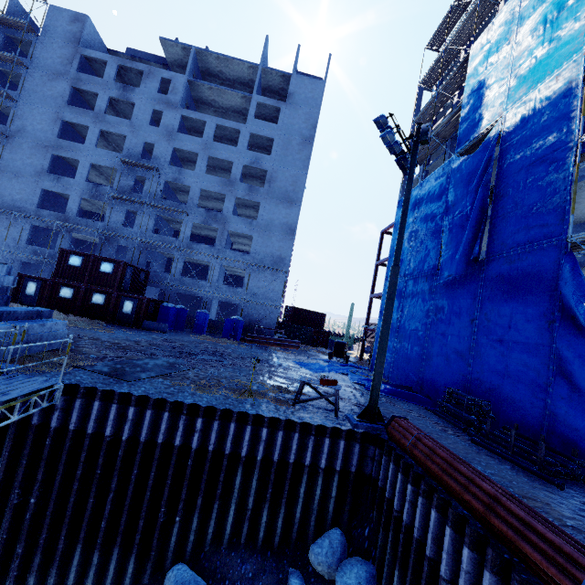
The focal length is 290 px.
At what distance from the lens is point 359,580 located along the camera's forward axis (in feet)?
24.8

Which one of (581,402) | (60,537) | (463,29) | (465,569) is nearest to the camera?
(465,569)

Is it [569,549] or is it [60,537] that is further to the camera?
[60,537]

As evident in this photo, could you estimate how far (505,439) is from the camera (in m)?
10.3

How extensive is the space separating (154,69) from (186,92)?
3993 mm

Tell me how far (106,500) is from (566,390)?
1486 centimetres

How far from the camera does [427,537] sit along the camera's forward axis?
6.51 metres

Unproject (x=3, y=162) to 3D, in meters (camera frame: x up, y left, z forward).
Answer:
(13.81, 30.68, 31.02)

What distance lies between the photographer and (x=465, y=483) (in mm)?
5863

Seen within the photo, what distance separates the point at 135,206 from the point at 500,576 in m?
37.1

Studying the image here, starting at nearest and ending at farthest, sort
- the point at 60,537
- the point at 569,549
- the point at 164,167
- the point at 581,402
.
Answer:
the point at 569,549, the point at 60,537, the point at 581,402, the point at 164,167

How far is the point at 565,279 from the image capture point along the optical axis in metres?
10.3

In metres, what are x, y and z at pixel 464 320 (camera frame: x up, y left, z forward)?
(-1.46, -9.04, 15.35)

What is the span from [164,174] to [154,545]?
33.6m

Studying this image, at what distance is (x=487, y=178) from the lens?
15336 mm

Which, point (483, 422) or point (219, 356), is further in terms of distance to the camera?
point (219, 356)

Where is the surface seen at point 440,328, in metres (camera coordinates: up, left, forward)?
(-2.13, -8.72, 17.28)

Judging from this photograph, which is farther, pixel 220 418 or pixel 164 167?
pixel 164 167

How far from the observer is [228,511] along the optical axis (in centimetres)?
877

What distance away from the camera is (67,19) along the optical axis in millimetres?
32906

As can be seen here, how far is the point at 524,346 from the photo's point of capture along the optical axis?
1170 centimetres

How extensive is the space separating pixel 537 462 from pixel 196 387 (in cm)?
1120

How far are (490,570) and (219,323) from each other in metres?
29.8
